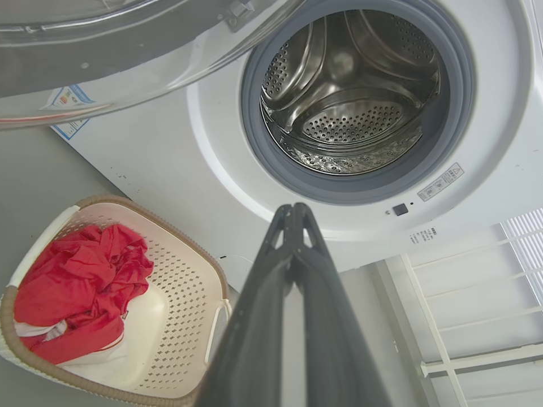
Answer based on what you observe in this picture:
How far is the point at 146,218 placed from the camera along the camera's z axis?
477 mm

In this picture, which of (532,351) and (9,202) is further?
(532,351)

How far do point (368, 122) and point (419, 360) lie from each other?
1816 mm

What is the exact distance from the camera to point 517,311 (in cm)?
148.1

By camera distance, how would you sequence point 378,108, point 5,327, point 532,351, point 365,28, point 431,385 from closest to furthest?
1. point 5,327
2. point 365,28
3. point 378,108
4. point 532,351
5. point 431,385

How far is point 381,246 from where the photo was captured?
21.28 inches

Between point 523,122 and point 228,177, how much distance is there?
47.3 centimetres

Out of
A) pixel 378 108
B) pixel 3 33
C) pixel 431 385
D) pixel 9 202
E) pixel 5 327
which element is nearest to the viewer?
pixel 3 33

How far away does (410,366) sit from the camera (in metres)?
1.724

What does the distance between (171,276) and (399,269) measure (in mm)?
1792

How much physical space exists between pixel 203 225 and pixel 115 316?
0.749ft

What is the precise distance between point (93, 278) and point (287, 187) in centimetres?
32.6

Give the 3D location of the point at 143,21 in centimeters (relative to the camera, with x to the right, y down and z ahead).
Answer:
(-11.3, -16.2, 24.9)

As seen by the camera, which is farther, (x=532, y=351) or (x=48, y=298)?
(x=532, y=351)

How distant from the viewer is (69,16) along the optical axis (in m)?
0.218

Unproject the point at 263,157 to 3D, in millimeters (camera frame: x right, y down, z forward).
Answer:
(-15, -81, 488)

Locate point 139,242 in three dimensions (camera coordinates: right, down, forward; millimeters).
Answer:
(-225, 66, 500)

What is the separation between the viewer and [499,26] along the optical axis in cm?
30.0

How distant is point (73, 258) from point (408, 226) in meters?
0.528

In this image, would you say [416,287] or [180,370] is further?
[416,287]

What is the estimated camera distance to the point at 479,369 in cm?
158.9

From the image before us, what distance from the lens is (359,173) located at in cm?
52.4

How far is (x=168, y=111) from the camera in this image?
1.474 feet
